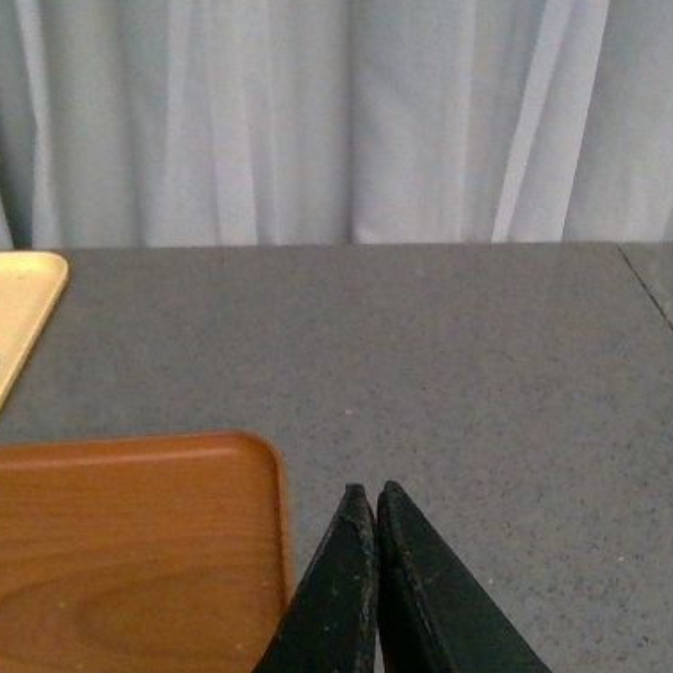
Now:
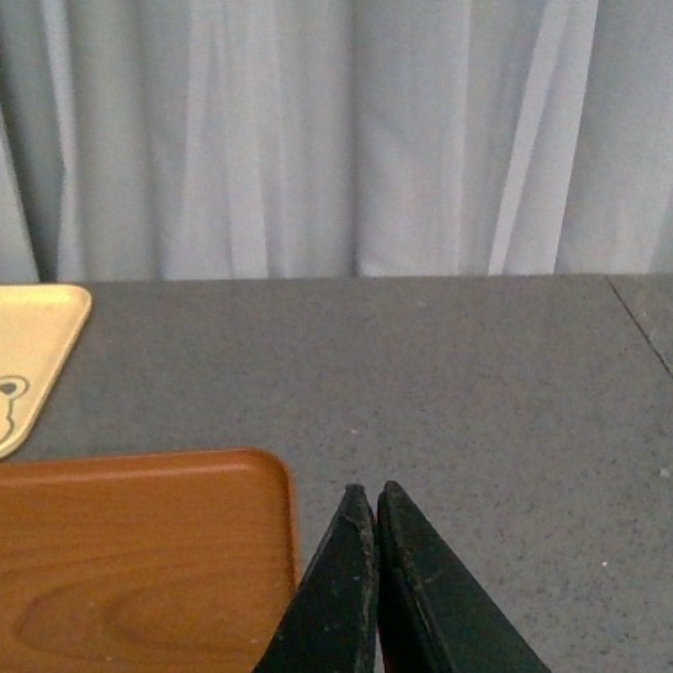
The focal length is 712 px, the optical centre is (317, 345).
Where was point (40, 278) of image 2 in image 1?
[13, 243]
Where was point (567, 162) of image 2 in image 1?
[579, 121]
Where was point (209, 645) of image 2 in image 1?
[190, 651]
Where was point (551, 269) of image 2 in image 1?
[559, 235]
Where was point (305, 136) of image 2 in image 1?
[297, 91]
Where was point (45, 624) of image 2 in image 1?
[11, 627]
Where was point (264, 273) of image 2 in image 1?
[253, 238]
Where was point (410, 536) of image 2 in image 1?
on the gripper
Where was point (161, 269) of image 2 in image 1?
[142, 233]
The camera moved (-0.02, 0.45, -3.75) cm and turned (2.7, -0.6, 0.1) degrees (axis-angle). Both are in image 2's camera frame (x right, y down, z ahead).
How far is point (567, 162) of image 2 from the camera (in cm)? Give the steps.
In image 1: (579, 121)
Lens distortion: small
Without the rotation = (579, 121) rotated by (-2.7, 0.6, -0.1) degrees = (584, 156)
Parallax in x = 584 − 567 = 17 px
Pixels from centre = 584 − 317 = 267 px
Depth = (focal length × move right − pixels from centre × move ahead) / parallax = (712 × (-0.02) − 267 × (-3.75)) / 17 = (-14.24 − (-1001.25)) / 17 = 987.01 / 17 = 58.1 cm
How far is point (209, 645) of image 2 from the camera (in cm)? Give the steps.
In image 1: (190, 651)
Lens distortion: small
Without the rotation = (190, 651) rotated by (-2.7, 0.6, -0.1) degrees = (196, 691)
Parallax in y = 691 − 645 = 46 px
Pixels from centre = 691 − 345 = 346 px
Depth = (focal length × move down − pixels from centre × move ahead) / parallax = (712 × 0.45 − 346 × (-3.75)) / 46 = (320.4 − (-1297.5)) / 46 = 1617.9 / 46 = 35.2 cm
